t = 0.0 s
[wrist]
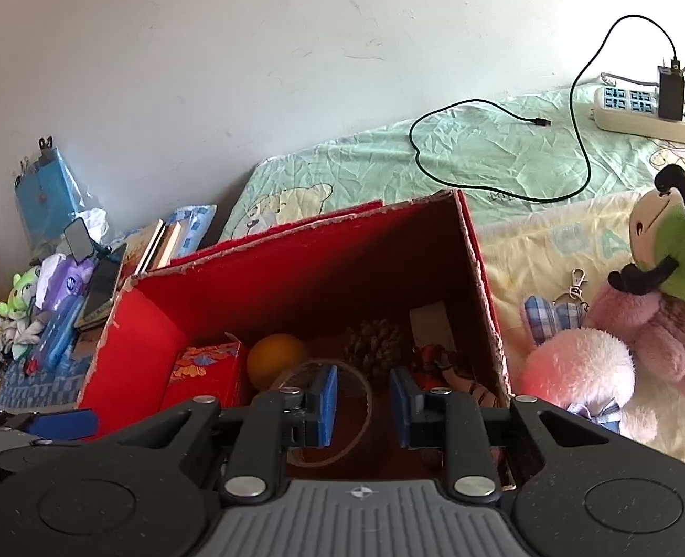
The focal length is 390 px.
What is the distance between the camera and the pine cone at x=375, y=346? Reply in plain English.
Roughly 281 mm from the viewpoint.

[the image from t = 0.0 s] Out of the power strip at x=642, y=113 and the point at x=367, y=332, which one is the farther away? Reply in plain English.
The more distant is the power strip at x=642, y=113.

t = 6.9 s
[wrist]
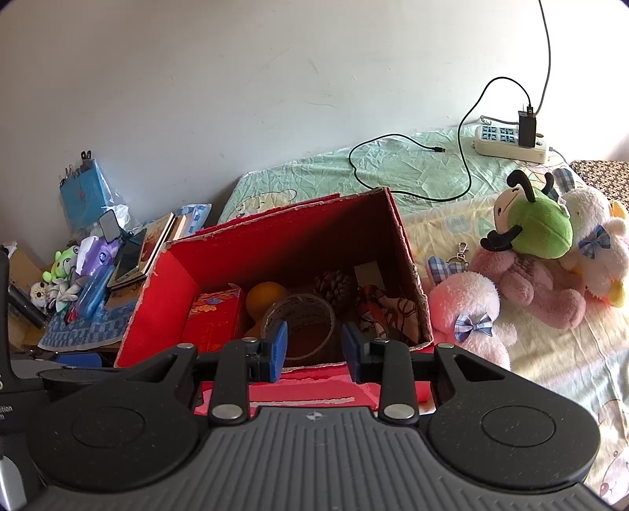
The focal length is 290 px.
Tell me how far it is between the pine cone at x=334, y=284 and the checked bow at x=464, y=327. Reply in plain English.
Approximately 150 mm.

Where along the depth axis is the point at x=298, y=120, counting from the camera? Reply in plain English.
About 650 mm from the camera.

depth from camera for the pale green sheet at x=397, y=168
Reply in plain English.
Roughly 565 mm.

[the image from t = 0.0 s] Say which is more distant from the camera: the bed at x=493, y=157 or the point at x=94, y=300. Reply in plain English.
The point at x=94, y=300, I'd say.

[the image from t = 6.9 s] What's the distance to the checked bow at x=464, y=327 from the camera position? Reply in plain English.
246 mm or so.

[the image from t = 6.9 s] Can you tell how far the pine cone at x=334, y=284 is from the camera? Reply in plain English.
Its depth is about 331 mm.

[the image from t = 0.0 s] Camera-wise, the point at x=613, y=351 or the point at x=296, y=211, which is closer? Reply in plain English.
The point at x=613, y=351 is closer to the camera.

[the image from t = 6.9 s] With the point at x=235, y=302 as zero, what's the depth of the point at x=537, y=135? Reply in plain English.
The point at x=537, y=135 sits 98 mm further back.

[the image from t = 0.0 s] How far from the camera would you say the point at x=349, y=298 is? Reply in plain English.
I'd say 321 mm.

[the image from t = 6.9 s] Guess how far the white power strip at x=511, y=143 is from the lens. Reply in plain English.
470 mm, roughly.

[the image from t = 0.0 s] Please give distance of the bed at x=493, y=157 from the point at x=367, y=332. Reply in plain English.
My estimate is 321 mm.

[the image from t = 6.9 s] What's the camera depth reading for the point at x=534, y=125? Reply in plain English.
Maybe 404 mm.

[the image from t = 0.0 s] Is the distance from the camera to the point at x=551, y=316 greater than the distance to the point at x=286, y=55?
no

